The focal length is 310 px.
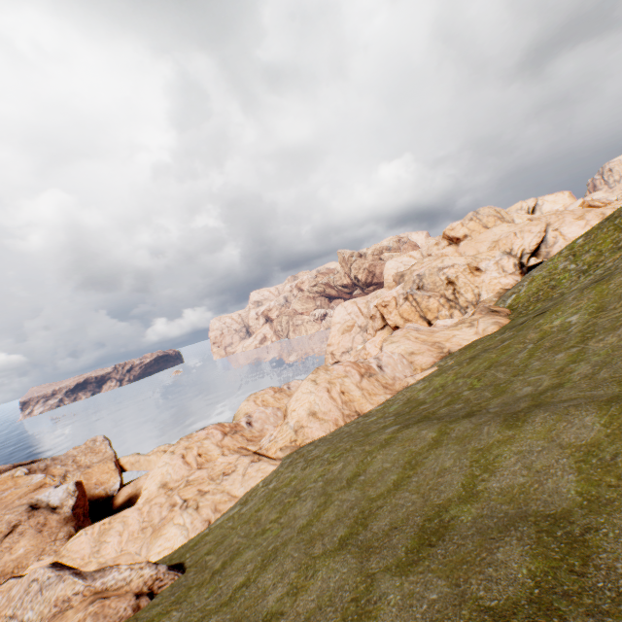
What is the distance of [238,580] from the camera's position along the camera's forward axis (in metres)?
11.5

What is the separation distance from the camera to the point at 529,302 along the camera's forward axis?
4494 cm

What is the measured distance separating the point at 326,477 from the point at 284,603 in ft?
25.3

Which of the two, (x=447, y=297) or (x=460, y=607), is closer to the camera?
(x=460, y=607)

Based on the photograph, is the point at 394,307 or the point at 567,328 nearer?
the point at 567,328

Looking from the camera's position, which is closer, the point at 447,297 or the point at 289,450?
the point at 289,450

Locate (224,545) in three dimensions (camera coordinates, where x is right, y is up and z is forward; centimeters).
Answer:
(-438, -1182, 1566)

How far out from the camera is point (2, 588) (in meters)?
17.4

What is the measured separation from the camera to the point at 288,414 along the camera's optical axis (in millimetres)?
31719

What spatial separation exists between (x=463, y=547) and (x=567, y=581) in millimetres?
2207

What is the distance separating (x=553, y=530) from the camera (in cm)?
635

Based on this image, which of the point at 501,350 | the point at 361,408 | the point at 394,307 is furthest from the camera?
the point at 394,307

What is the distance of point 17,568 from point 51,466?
41579 mm

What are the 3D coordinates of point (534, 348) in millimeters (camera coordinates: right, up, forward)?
(15442, -2590, 21531)

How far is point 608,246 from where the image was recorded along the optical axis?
41219 millimetres

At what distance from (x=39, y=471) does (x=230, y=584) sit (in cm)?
6880

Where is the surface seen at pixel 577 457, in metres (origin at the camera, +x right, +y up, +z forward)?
(7.22, -3.96, 8.41)

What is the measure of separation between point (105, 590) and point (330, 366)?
2503cm

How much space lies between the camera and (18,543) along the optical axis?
28578mm

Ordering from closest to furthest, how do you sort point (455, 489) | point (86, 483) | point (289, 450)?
point (455, 489) < point (289, 450) < point (86, 483)

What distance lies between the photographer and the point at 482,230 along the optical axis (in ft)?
261

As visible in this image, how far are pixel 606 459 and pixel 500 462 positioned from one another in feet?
8.97

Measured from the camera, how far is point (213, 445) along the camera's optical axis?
105 ft
